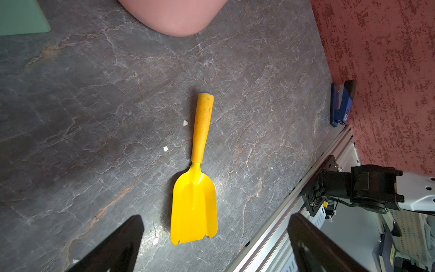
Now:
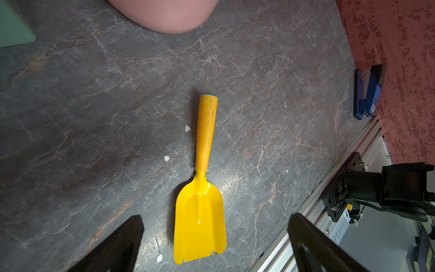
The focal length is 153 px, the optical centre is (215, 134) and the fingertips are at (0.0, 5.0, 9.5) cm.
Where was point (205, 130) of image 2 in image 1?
[201, 124]
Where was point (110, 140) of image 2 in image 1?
[114, 128]
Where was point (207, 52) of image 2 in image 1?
[205, 56]
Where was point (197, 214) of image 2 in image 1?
[192, 201]
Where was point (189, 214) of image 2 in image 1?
[184, 201]
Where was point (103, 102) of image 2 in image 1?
[109, 93]
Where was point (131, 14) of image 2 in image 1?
[140, 16]
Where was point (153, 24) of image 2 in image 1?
[158, 26]
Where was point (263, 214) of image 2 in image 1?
[250, 205]
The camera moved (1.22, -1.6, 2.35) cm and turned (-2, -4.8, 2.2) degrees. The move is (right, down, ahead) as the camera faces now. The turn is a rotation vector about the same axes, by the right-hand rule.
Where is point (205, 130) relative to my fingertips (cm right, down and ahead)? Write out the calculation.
Match in image 1: (201, 124)
Lens distortion: small, but non-square pixels can throw off triangulation
Depth ~ 20.9 cm
Right of the camera = (x - centre x) * depth / focal length = (205 - 215) * 20.9 / 153 = -1.4 cm
Down from the camera = (y - centre y) * depth / focal length = (130 - 134) * 20.9 / 153 = -0.5 cm
From the fingertips = (right, down, depth) - fingertips = (-1.4, -0.5, 20.9) - (0.0, 5.0, 9.5) = (-1.4, -5.5, 11.4) cm
Would the fingertips close on that exact spot? no
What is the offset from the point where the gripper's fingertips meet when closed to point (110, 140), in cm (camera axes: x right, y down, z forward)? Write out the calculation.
Match in image 1: (114, 128)
Lens distortion: small
Corrected for the turn = (114, 128) rotated by (2, 4.8, -2.2) degrees = (131, 127)
Parallax in x = 131 - 110 = 21 px
Pixels from centre = 131 - 215 = -84 px
Depth = (focal length * move right - pixels from centre * move ahead) / parallax = (153 * 1.22 - (-84) * 2.35) / 21 = (186.66 - (-197.4)) / 21 = 384.06 / 21 = 18.3 cm
Right of the camera = (x - centre x) * depth / focal length = (110 - 215) * 18.3 / 153 = -12.6 cm
Down from the camera = (y - centre y) * depth / focal length = (140 - 134) * 18.3 / 153 = 0.7 cm
From the fingertips = (right, down, depth) - fingertips = (-12.6, 0.7, 18.3) - (0.0, 5.0, 9.5) = (-12.6, -4.3, 8.8) cm
Would the fingertips close on that exact spot? no
